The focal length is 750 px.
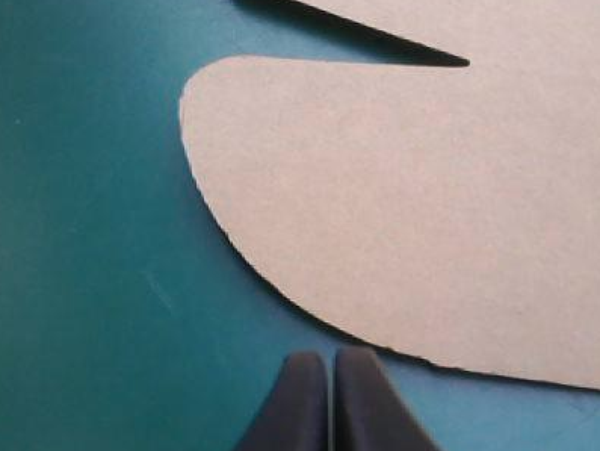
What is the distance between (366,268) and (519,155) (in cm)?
6.2

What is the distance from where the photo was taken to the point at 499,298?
0.743 ft

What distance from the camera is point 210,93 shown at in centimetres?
26.3

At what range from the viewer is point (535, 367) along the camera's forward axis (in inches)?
8.61

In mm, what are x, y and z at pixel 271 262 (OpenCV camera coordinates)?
(-9, 12, 240)

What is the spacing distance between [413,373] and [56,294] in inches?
4.58

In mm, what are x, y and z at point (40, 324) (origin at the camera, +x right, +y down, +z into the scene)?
(-83, 31, 242)

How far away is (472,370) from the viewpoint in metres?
0.221

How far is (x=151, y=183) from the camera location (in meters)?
0.254

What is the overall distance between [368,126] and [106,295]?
102 millimetres

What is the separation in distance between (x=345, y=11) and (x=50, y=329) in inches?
5.81

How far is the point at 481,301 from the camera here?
0.744 ft

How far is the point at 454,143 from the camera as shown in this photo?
0.245m

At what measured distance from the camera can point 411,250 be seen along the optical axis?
9.25 inches

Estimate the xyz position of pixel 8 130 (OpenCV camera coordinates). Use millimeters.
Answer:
(-103, -33, 268)

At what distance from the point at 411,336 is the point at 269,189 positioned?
0.220 ft

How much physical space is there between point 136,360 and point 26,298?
4.3cm

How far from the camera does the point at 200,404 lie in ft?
0.747
